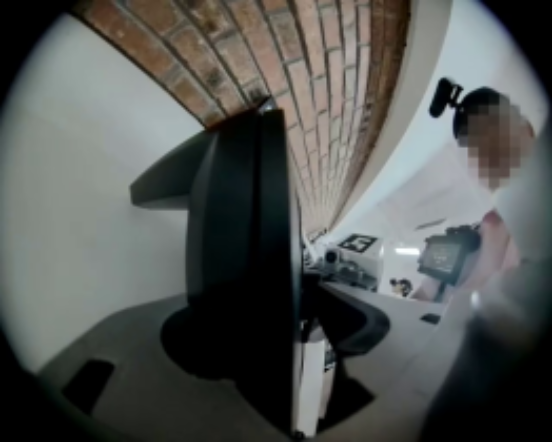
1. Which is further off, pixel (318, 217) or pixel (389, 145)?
pixel (318, 217)
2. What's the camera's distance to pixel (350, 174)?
about 91.5 cm
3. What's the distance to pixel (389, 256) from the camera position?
about 298.1 cm
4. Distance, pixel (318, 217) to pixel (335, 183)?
about 85.0 cm
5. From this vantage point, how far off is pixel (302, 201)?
about 101.9 cm
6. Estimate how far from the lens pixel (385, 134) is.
about 48.5 cm
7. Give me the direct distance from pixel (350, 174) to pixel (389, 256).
about 366.5 cm
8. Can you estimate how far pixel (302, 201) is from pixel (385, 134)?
about 70.7 cm
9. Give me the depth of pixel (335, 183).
about 96.3 cm
